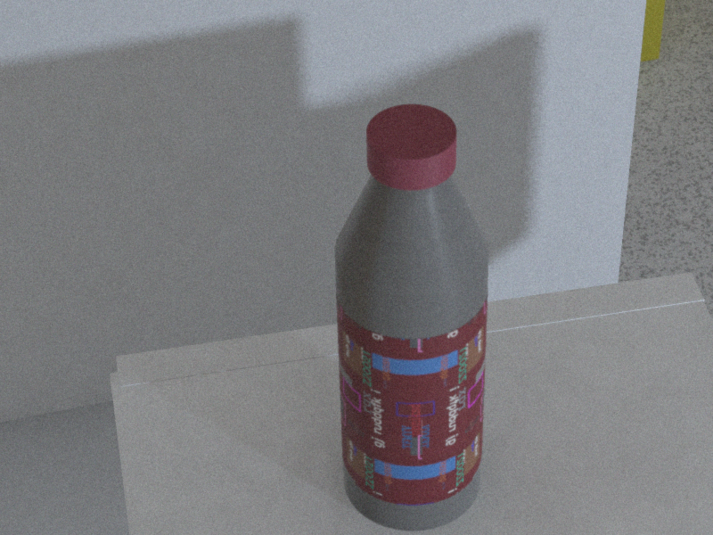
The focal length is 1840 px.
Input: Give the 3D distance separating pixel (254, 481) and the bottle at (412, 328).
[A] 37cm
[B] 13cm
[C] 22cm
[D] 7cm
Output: [B] 13cm
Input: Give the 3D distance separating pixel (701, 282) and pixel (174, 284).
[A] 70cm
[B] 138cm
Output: [B] 138cm
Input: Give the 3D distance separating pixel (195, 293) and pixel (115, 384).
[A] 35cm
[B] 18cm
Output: [A] 35cm
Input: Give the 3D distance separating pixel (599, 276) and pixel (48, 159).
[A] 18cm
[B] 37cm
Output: [B] 37cm
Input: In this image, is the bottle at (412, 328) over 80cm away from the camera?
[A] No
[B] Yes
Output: [A] No
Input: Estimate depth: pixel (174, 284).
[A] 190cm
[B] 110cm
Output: [B] 110cm
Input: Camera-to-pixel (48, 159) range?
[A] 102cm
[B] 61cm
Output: [A] 102cm
